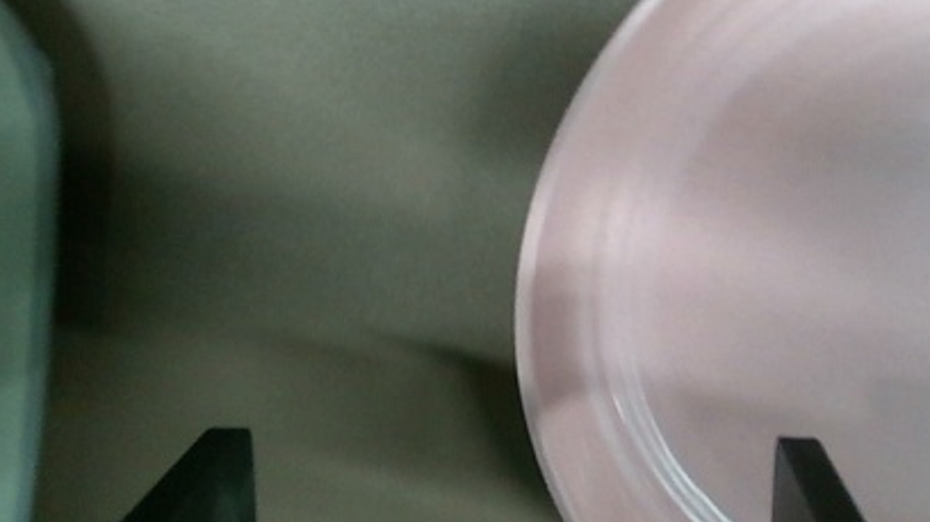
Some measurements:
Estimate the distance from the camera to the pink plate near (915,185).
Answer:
185 mm
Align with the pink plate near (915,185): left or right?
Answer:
Right
